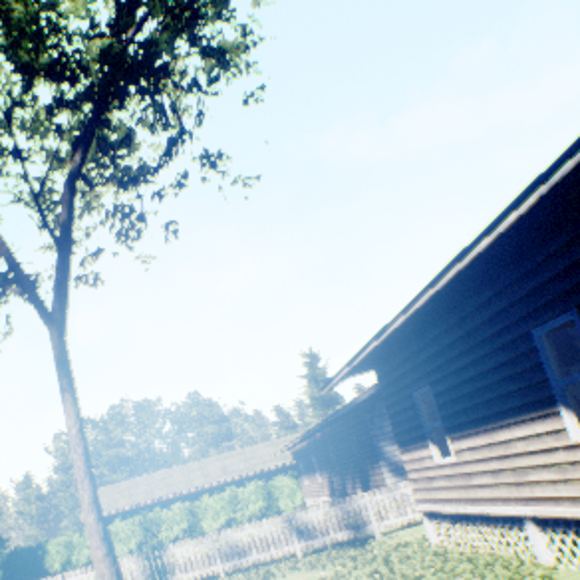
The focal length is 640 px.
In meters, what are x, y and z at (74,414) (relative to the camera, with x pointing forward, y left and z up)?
(17.42, 6.26, -3.59)

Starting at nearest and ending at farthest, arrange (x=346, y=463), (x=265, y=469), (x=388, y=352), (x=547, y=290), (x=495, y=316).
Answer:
(x=547, y=290) → (x=495, y=316) → (x=388, y=352) → (x=346, y=463) → (x=265, y=469)

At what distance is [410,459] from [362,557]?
3.02 meters

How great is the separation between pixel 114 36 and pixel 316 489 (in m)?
27.1

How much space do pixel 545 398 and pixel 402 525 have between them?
42.9 feet

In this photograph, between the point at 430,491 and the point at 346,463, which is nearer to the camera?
the point at 430,491

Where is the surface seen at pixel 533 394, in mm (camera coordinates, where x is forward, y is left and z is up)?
(9771, -3368, -1597)

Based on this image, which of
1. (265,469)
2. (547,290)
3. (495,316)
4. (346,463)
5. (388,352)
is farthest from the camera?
(265,469)

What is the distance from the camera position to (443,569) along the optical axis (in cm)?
1188

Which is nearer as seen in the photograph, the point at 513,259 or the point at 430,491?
the point at 513,259

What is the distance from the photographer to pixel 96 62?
18.8m

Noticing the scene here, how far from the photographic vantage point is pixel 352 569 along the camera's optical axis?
14.6m

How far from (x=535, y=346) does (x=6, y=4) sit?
45.7 feet

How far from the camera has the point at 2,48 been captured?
18242 mm

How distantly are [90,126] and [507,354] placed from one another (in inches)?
566

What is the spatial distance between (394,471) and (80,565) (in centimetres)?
2730

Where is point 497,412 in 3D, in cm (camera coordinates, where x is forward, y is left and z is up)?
(1085, -324, -207)

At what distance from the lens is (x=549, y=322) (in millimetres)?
9096

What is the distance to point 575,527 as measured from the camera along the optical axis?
956 cm

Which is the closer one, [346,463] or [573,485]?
[573,485]

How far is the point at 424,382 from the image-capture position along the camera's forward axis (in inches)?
531

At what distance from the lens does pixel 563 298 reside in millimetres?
8765

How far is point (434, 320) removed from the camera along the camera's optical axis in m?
12.1
